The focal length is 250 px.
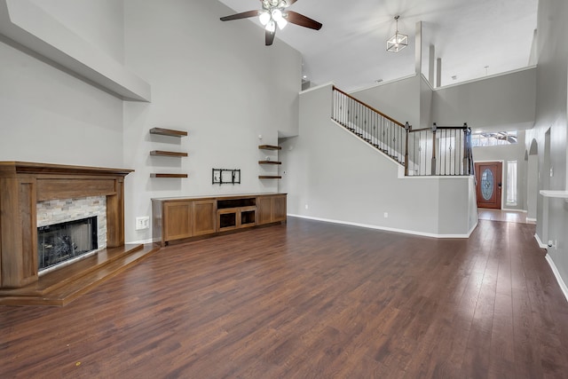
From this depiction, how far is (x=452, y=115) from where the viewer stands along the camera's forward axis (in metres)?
7.36

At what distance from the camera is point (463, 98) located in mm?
7188

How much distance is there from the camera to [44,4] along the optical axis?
8.97 ft

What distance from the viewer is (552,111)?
3768 mm

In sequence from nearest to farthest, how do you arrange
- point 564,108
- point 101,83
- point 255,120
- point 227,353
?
1. point 227,353
2. point 564,108
3. point 101,83
4. point 255,120

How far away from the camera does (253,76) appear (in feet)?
20.9

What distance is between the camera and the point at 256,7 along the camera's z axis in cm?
587

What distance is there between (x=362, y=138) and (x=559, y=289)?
4362mm

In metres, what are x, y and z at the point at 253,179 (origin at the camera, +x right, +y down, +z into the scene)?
(-0.79, -0.25, 6.50)

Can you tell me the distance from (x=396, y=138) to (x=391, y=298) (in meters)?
5.41

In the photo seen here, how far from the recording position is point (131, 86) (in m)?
3.97

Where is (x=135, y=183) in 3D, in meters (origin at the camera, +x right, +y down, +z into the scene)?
(-2.61, -0.11, 4.45)

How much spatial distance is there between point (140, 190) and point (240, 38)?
418cm

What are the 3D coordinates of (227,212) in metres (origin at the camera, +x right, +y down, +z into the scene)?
(-1.18, 0.48, 5.29)

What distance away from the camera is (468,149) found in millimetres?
5391

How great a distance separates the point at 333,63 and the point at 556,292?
26.8 ft

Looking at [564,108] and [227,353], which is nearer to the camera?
[227,353]

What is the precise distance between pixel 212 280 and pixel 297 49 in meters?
7.11

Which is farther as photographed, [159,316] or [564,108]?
[564,108]

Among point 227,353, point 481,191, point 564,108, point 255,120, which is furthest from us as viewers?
point 481,191

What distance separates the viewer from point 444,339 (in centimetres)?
185

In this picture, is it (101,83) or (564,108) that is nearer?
(564,108)

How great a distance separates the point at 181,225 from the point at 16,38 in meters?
3.08
